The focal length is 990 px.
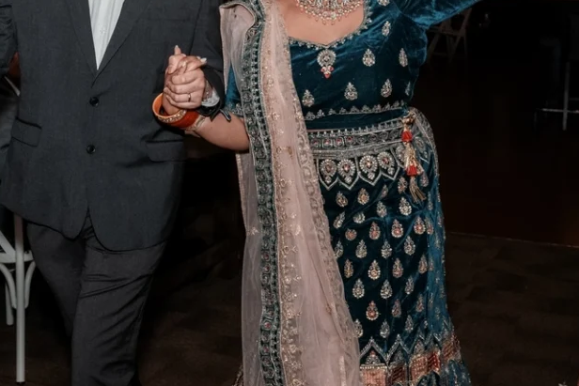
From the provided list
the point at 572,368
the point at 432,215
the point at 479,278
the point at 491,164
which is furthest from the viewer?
the point at 491,164

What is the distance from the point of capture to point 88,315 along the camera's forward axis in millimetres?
2229

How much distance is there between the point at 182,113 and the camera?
2094 millimetres

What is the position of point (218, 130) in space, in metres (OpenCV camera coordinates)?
(-0.17, -0.15, 2.32)

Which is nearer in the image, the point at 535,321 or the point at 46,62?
the point at 46,62

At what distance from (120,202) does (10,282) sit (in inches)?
65.0

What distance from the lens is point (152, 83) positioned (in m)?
2.24

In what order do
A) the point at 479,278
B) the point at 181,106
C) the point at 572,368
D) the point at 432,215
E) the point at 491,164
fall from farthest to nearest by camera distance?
1. the point at 491,164
2. the point at 479,278
3. the point at 572,368
4. the point at 432,215
5. the point at 181,106

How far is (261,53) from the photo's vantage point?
7.68 ft

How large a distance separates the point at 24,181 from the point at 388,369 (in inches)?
37.5

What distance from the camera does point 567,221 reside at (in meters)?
5.76

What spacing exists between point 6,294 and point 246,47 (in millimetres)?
2338

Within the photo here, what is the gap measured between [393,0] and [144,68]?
24.9 inches

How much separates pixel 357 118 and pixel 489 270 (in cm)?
266

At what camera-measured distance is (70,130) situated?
7.20 feet

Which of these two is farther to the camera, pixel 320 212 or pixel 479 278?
pixel 479 278

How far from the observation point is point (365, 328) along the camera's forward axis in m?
2.40

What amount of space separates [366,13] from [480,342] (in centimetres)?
195

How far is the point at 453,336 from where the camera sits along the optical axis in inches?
101

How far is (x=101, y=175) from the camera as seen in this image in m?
2.19

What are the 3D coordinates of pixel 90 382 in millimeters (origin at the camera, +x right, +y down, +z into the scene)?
(-443, 418, 2234)

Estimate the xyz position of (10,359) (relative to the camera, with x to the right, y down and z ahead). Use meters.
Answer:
(-1.03, 0.61, 3.68)
